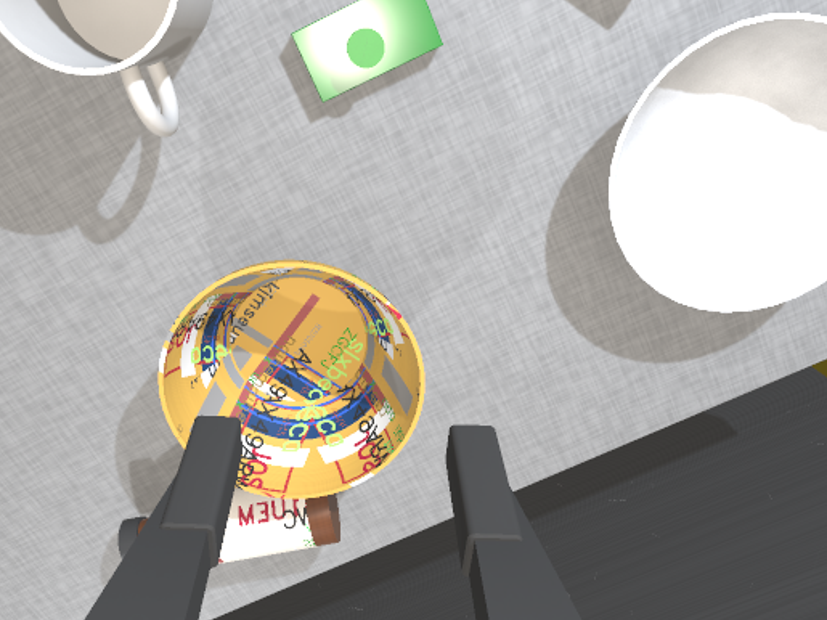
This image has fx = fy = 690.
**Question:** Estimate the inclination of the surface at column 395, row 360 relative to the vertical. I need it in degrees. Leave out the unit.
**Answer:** 26

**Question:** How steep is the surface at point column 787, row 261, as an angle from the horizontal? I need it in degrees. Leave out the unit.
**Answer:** 52

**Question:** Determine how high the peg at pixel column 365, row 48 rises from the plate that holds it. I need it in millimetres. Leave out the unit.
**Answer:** 15

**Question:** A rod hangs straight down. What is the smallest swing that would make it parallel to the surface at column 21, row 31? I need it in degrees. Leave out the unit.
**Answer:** 1

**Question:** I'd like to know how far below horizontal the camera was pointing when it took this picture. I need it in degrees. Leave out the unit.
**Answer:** 67

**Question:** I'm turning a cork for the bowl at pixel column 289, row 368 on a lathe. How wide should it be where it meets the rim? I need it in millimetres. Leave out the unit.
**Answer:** 146

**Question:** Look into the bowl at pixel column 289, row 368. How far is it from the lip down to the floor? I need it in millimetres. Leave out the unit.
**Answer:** 63

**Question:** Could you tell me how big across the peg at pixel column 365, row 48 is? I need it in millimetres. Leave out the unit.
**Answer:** 20

